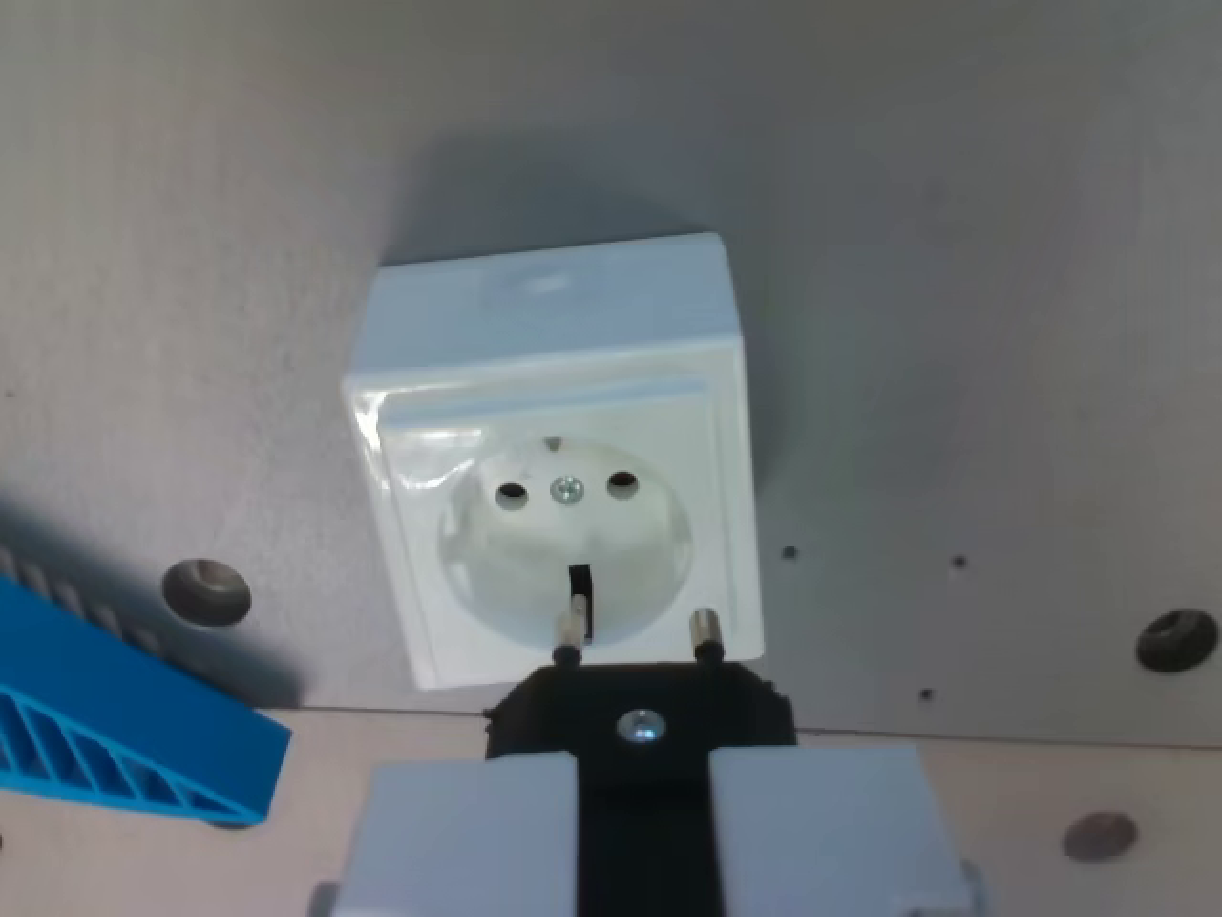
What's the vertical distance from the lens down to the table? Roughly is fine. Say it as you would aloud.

Two hundred four millimetres

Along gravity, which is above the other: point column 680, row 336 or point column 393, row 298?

Point column 680, row 336

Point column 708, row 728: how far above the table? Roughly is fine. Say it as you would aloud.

One hundred seventeen millimetres

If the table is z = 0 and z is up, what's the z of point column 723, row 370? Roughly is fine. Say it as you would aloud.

Forty-seven millimetres

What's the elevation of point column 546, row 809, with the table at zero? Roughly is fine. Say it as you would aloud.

One hundred twenty-nine millimetres

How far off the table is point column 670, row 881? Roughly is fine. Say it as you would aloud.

One hundred thirty-four millimetres

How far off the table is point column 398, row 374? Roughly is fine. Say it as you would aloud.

Forty-five millimetres

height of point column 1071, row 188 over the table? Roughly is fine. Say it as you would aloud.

Zero millimetres

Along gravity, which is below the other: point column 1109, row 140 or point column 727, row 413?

Point column 1109, row 140

